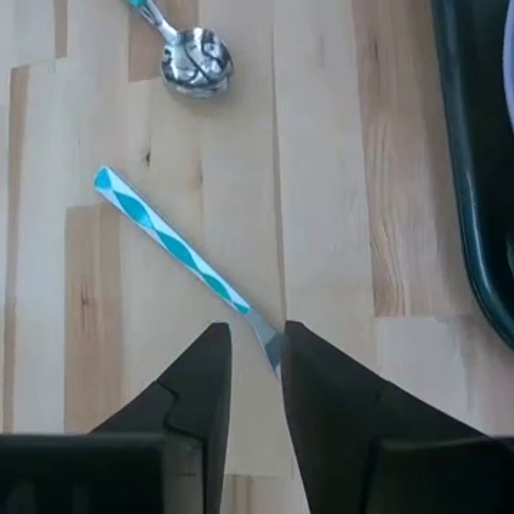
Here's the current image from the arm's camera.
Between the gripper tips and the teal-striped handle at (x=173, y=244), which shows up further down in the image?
In the image, the gripper tips appear further down.
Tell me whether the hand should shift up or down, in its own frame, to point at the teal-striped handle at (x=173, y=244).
Shift down.
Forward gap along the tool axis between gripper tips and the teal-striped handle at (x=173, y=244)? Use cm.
14.5 centimetres in the pointing direction.
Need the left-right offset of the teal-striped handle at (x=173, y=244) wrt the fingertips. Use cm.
Looks like 3.1 centimetres left.
